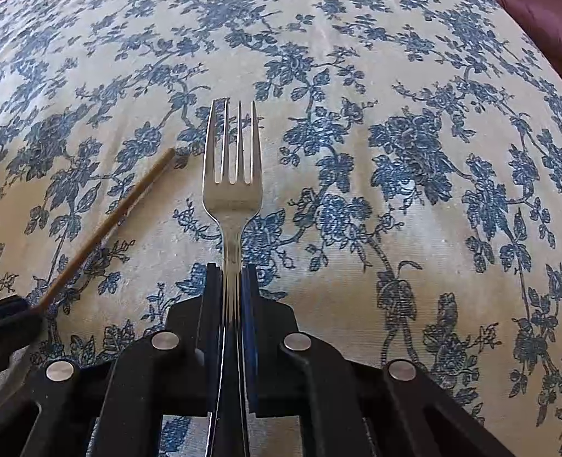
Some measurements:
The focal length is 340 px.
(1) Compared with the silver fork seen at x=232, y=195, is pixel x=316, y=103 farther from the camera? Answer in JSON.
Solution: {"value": true}
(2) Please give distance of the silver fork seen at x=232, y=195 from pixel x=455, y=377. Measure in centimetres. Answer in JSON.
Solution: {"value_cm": 12.4}
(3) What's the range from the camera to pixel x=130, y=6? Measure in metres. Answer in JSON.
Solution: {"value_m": 0.280}
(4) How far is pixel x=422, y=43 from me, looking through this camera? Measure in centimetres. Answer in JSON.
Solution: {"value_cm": 22.7}
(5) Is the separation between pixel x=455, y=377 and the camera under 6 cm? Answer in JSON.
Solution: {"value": false}
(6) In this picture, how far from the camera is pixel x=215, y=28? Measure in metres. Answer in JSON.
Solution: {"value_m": 0.238}
